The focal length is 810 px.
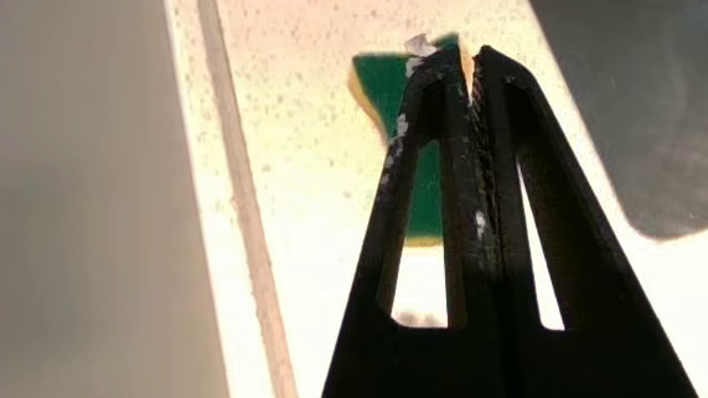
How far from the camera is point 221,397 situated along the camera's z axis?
0.995 ft

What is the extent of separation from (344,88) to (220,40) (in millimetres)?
70

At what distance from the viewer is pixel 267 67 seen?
0.41 metres

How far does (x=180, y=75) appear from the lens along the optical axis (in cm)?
36.0

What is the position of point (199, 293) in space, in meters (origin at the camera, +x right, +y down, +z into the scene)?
(-0.058, 0.034, 0.308)

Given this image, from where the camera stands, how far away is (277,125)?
1.294 ft

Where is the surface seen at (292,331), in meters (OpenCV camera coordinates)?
(-0.027, 0.057, 0.358)

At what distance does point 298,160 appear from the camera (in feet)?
1.27

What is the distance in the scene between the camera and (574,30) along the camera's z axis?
0.48 metres

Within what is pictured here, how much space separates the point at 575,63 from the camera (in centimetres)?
47.3

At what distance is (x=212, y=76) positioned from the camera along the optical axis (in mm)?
366

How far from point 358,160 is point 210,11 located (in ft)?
0.36

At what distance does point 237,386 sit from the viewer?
0.31m

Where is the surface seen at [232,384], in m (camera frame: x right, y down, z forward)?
(-0.045, 0.068, 0.310)
